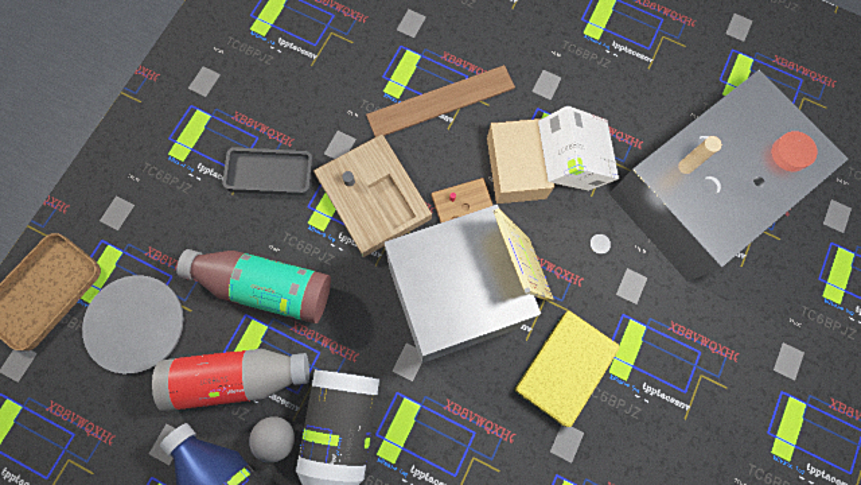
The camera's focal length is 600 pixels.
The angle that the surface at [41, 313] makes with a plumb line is 90 deg.
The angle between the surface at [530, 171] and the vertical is 90 deg.
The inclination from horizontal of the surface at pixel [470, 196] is 1 deg.
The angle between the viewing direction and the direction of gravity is 14 deg.
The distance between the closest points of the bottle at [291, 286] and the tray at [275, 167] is 0.07 m.
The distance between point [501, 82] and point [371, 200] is 0.21 m.
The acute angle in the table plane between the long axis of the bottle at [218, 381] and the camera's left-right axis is 7 deg.
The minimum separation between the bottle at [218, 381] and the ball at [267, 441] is 0.02 m.
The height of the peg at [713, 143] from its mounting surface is 0.06 m.
